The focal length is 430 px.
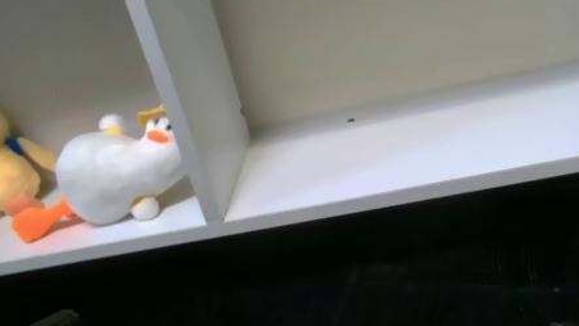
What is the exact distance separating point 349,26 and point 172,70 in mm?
243

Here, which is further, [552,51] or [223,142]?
[552,51]

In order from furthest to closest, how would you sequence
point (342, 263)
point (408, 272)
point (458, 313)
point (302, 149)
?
point (302, 149) → point (342, 263) → point (408, 272) → point (458, 313)

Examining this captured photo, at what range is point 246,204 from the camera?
335mm

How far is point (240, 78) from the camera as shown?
0.479 metres

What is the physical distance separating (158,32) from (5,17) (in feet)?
0.849

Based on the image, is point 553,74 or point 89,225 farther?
point 553,74

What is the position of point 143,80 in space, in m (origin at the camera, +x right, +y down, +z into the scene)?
(-0.151, -0.084, 0.450)

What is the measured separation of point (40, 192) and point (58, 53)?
146 millimetres

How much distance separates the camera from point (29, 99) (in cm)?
45.6

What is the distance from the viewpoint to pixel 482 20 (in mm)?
460

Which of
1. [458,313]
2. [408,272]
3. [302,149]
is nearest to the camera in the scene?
[458,313]

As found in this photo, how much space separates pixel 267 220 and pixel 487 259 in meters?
0.183

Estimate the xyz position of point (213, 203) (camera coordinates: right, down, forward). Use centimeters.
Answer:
(-5.6, 3.0, 31.3)

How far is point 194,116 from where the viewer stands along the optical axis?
0.303 meters

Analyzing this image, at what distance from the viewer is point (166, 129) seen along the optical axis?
34.0 centimetres

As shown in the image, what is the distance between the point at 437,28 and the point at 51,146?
1.433ft

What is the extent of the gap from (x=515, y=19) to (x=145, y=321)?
477mm

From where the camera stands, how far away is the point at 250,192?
35.1 cm

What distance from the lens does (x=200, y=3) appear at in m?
0.387

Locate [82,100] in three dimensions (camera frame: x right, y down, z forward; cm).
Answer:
(-21.9, -6.5, 45.7)

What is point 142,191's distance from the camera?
34.2cm

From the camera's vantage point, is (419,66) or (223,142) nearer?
(223,142)
